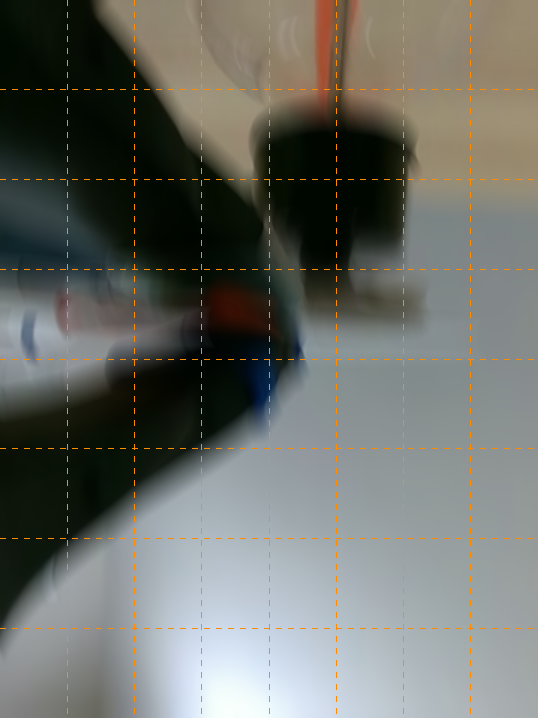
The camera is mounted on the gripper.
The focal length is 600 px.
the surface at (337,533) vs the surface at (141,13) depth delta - 1058 mm
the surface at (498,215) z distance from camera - 1006 mm
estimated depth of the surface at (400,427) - 1200 mm
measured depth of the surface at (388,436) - 1229 mm
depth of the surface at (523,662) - 946 mm
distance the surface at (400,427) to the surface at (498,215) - 445 mm
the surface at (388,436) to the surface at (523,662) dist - 474 mm
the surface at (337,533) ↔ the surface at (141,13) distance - 1219 mm
